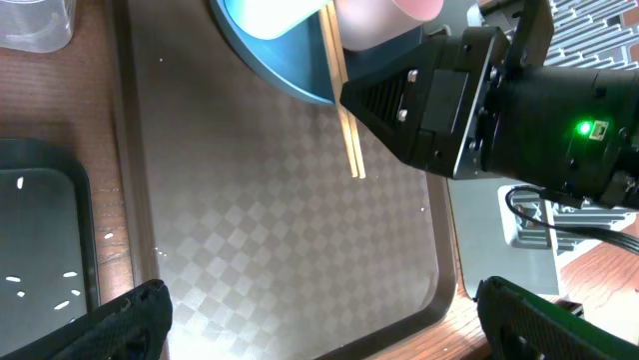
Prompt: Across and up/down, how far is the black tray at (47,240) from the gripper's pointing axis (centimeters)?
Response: 15.9 to the left, 4.1 down

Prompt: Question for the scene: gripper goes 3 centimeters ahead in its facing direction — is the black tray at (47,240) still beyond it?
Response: Yep

